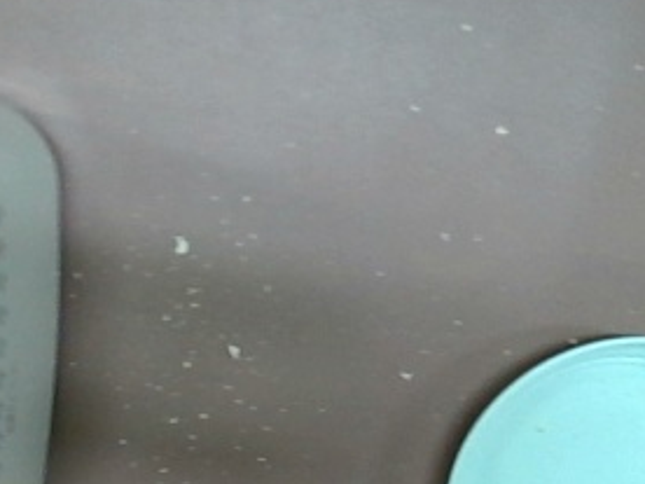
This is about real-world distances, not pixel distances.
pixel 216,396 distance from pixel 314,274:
3.5 inches
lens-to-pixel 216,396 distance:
19.9 inches
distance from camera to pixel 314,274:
19.8 inches
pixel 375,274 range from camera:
20.0 inches
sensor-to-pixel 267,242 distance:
19.6 inches
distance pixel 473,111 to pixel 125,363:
9.2 inches
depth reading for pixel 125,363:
19.6 inches
